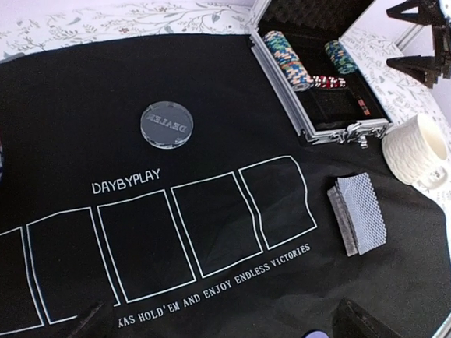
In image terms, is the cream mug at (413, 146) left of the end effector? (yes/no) No.
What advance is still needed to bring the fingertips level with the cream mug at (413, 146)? 26.4 cm.
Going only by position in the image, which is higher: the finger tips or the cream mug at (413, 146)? The cream mug at (413, 146).
